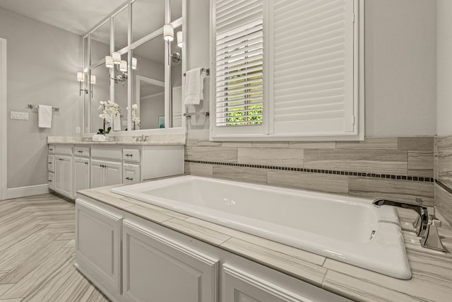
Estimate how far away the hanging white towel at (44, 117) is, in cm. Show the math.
Opposite edges: (44, 104), (44, 128)
Physical span ~ 38.9 cm
Span in pixels = 128 - 104 = 24 px
Focal length ~ 220 px
Distance from the camera = focal length * physical span / span in pixels = 220 * 38.9 / 24 = 356.6 cm
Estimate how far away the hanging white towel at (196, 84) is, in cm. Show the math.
Opposite edges: (196, 68), (193, 105)
Physical span ~ 39.1 cm
Span in pixels = sqrt((196 - 193)**2 + (105 - 68)**2) = 37 px
Distance from the camera = focal length * physical span / span in pixels = 220 * 39.1 / 37 = 232.5 cm
